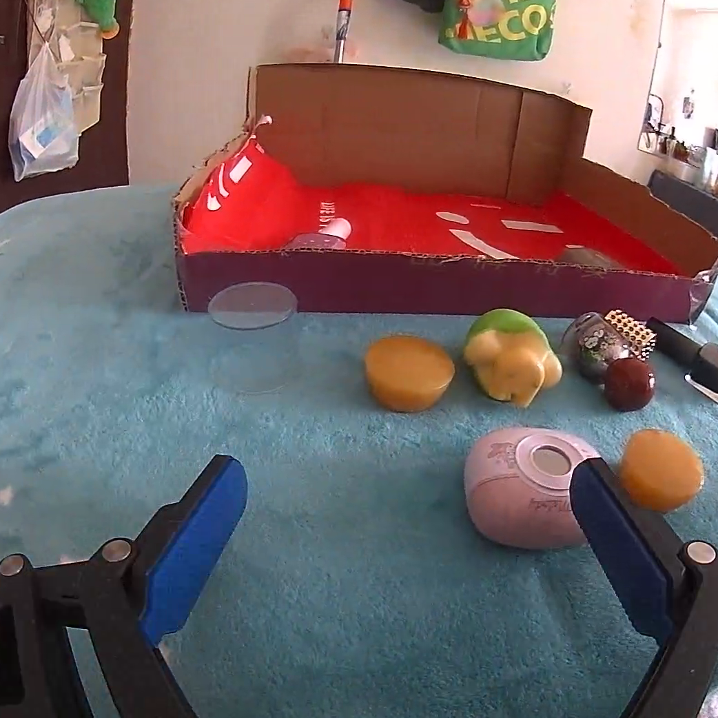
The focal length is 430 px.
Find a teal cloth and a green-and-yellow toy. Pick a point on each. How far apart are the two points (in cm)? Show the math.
Teal cloth: pixel (361, 645), depth ≈ 9.2 cm
Green-and-yellow toy: pixel (506, 349), depth ≈ 17.5 cm
Gap across the image ≈ 9.5 cm
Depth gap = 17.5 − 9.2 = 8.3 cm
Distance = √(gap across the image² + depth gap²) = √(9.5² + 8.3²) = 12.6 cm
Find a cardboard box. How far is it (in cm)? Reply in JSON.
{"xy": [418, 131], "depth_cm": 41.1}
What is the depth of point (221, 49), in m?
0.970
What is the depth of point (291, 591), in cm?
10.3
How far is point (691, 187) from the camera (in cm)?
110.7
